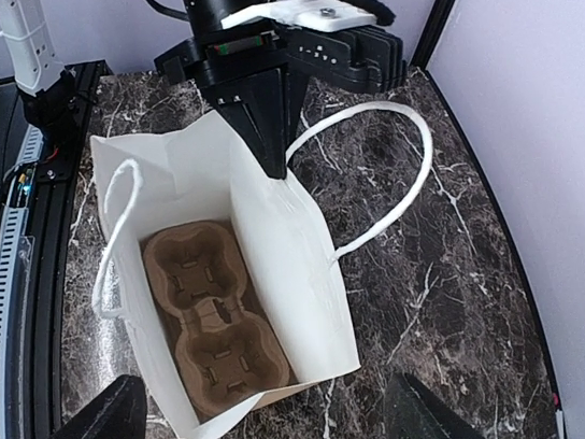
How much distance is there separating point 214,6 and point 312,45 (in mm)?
74

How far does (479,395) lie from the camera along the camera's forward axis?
440 mm

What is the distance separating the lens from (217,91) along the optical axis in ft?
0.711

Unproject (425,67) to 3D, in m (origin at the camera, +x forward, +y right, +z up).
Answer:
(0.805, 0.328, 0.364)

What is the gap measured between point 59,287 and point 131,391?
44.7 centimetres

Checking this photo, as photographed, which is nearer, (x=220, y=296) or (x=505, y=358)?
(x=220, y=296)

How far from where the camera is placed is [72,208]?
490 millimetres

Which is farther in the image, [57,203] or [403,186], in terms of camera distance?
[403,186]

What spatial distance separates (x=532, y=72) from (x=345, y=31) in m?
0.546

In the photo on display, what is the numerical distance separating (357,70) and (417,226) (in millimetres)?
458

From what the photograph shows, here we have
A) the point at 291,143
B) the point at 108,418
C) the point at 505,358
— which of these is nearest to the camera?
the point at 108,418

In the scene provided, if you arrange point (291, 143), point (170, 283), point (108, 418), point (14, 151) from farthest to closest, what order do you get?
1. point (14, 151)
2. point (170, 283)
3. point (291, 143)
4. point (108, 418)

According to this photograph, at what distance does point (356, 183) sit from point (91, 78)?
1.819 ft

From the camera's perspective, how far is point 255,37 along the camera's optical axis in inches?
7.16

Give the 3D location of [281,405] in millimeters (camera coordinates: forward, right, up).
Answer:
(409, -11, -225)

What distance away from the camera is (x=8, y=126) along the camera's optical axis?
1.776 feet

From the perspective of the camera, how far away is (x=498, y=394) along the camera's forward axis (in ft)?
1.449

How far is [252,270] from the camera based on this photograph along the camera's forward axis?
0.395 m

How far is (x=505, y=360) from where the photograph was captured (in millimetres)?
468

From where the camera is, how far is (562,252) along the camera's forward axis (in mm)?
477

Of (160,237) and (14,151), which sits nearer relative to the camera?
(160,237)

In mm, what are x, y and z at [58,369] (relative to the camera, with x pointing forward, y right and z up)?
(379, -296, -197)

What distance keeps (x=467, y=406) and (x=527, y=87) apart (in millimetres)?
507
